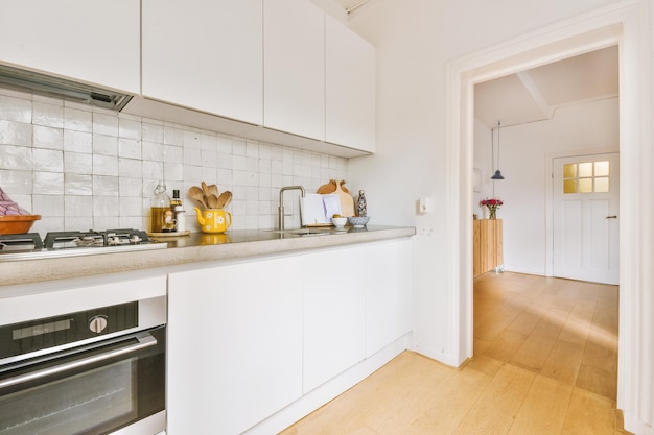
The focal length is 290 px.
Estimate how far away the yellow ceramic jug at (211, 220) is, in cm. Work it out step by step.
Endpoints: (196, 219), (232, 222)
True size ≈ 19.1 cm
Apparent size = sqrt((232 - 196)^2 + (222 - 219)^2) = 36 px
Distance = focal length * true size / apparent size = 290 * 19.1 / 36 = 153.9 cm
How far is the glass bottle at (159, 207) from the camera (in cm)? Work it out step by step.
Endpoints: (162, 182), (158, 232)
True size ≈ 25.3 cm
Apparent size = sqrt((162 - 158)^2 + (232 - 182)^2) = 50 px
Distance = focal length * true size / apparent size = 290 * 25.3 / 50 = 146.7 cm
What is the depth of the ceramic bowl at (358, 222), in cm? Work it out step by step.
Endpoints: (347, 219), (370, 218)
True size ≈ 15.7 cm
Apparent size = sqrt((370 - 347)^2 + (219 - 218)^2) = 23 px
Distance = focal length * true size / apparent size = 290 * 15.7 / 23 = 198.0 cm
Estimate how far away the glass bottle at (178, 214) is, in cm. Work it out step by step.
Endpoints: (175, 189), (181, 232)
True size ≈ 21.5 cm
Apparent size = sqrt((181 - 175)^2 + (232 - 189)^2) = 43 px
Distance = focal length * true size / apparent size = 290 * 21.5 / 43 = 145.0 cm
